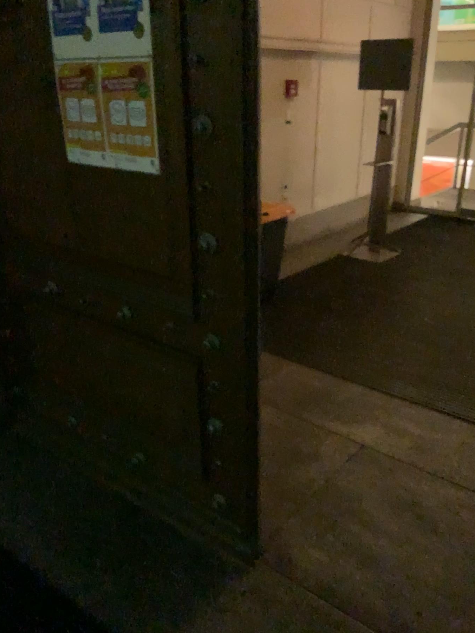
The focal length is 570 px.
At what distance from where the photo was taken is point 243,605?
1.69 m

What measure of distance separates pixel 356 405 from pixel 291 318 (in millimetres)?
1142

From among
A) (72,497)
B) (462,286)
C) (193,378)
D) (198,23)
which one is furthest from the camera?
(462,286)

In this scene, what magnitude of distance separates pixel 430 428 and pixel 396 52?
141 inches

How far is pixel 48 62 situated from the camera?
69.7 inches

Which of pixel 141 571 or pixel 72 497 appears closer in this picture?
pixel 141 571

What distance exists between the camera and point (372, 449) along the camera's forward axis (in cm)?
244

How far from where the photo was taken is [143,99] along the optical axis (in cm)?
156

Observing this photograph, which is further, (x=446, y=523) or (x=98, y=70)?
(x=446, y=523)

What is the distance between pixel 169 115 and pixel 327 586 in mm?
1487

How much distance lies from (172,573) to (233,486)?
0.34 meters

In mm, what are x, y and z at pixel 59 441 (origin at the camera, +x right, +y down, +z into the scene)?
(-750, 528, 2389)

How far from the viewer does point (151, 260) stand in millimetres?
1754

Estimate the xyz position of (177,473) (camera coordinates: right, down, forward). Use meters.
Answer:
(-0.21, 0.56, 2.01)

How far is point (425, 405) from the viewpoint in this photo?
278cm

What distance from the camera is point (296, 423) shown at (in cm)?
263

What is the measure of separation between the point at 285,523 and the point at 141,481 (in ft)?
1.83

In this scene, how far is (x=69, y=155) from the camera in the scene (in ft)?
5.96

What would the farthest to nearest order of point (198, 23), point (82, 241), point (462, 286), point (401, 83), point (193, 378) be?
point (401, 83)
point (462, 286)
point (82, 241)
point (193, 378)
point (198, 23)

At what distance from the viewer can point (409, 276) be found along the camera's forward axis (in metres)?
4.63

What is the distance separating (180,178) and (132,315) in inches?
20.7

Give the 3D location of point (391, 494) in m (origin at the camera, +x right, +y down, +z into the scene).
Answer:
(0.59, 0.69, 2.18)

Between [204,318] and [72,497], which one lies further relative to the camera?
[72,497]
